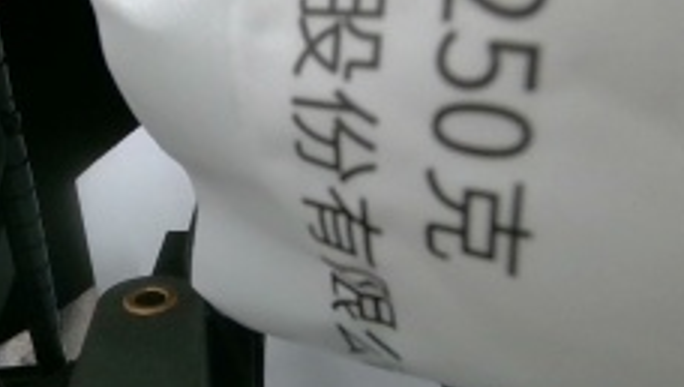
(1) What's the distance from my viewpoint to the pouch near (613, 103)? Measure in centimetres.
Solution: 4.7 centimetres
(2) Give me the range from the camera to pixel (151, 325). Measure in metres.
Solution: 0.076 metres
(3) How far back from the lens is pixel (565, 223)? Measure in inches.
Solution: 2.0 inches
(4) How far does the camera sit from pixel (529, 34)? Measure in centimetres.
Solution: 4.8 centimetres
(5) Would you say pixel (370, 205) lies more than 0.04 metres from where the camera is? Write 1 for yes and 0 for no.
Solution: 1
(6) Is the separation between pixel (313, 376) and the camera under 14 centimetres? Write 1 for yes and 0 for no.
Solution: 0
